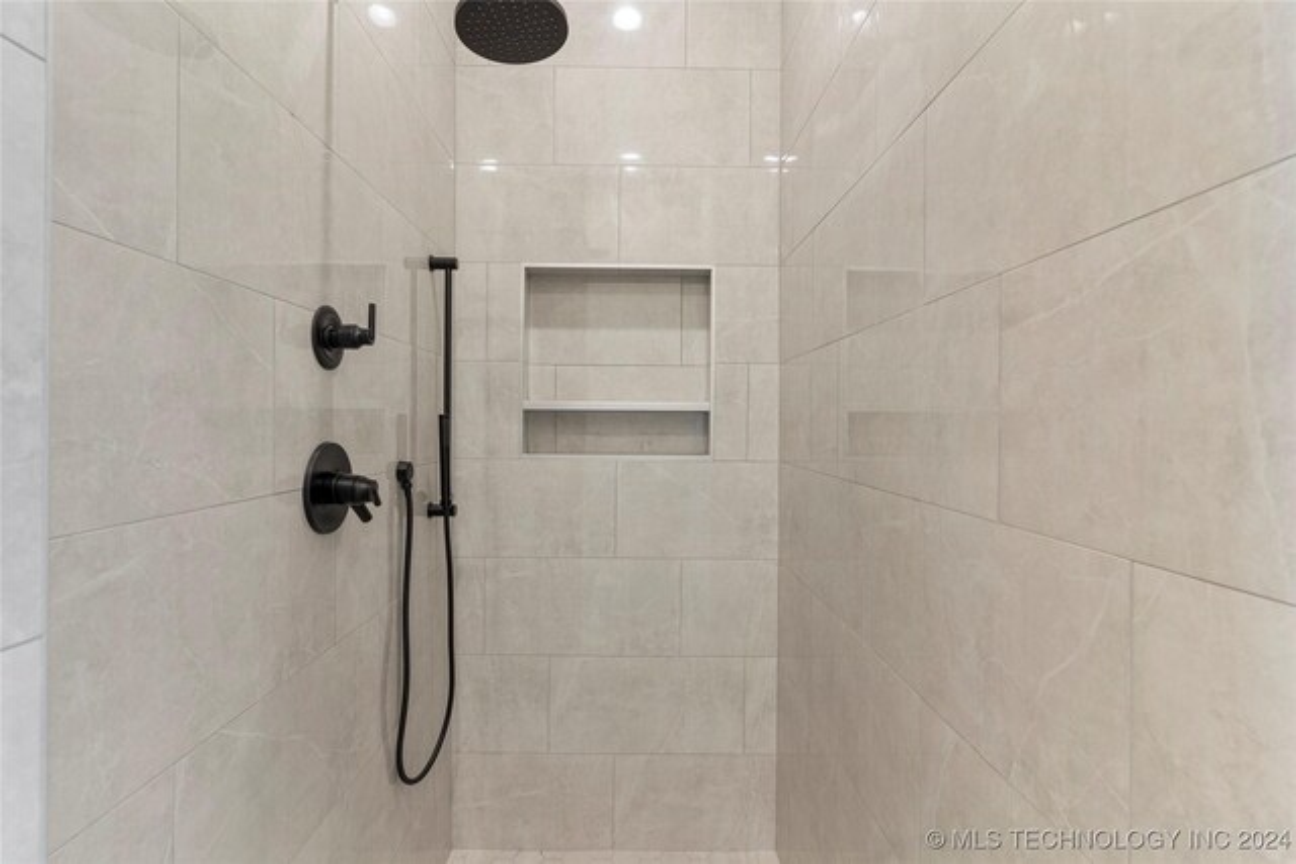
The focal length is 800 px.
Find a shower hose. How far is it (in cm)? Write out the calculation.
Position in the image: (406, 636)
Edges: (406, 462), (422, 778)
Apparent span = √((422 − 406)² + (778 − 462)²) = 316 px
Physical span ≈ 85.0 cm
Depth = focal length × physical span ÷ apparent span = 800 × 85.0 ÷ 316 = 215.2 cm
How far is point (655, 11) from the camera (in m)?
2.650
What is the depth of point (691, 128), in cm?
266.0
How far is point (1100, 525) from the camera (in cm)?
107.2
